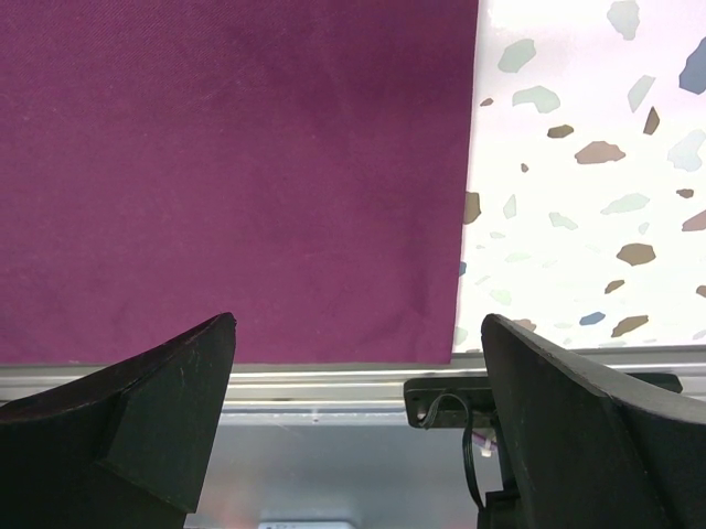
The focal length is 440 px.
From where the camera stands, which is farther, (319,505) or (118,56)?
(319,505)

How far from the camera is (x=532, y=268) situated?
0.809ft

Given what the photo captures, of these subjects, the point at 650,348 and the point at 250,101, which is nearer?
the point at 250,101

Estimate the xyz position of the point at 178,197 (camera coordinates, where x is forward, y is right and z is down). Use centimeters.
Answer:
(22.2, -9.4, -3.8)

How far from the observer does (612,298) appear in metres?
0.260

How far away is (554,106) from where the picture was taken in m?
0.177

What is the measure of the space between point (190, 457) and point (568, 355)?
0.097 metres

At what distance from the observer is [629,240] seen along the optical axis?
0.227m

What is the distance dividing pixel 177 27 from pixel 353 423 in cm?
34.1

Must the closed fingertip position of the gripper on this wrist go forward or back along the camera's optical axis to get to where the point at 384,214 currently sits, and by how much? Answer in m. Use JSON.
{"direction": "forward", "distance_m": 0.072}

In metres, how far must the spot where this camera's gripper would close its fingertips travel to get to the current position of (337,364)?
0.194

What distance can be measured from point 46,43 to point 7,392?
15.11 inches

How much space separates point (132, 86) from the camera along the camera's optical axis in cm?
17.9

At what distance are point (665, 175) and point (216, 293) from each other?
0.829 feet

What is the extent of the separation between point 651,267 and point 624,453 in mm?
211

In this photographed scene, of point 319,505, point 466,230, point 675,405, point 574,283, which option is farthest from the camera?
point 319,505

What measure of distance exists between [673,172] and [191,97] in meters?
0.217

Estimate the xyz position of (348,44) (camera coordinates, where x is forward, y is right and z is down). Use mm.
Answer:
(163, -5, -86)

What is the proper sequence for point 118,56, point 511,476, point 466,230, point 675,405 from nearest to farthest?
point 675,405 → point 118,56 → point 466,230 → point 511,476

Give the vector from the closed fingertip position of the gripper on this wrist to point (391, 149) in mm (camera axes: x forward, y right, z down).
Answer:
(45, 14, -72)

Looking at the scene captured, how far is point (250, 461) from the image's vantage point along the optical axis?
0.496 meters

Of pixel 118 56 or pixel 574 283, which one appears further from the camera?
pixel 574 283

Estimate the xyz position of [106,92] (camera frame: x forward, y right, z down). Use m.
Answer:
(0.182, -0.108, -0.076)

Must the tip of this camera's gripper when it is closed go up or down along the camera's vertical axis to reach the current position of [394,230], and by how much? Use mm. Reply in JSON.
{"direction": "up", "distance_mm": 39}

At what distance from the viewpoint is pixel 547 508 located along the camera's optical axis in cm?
9.7

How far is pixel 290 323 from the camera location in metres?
0.294

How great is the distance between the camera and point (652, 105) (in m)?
0.174
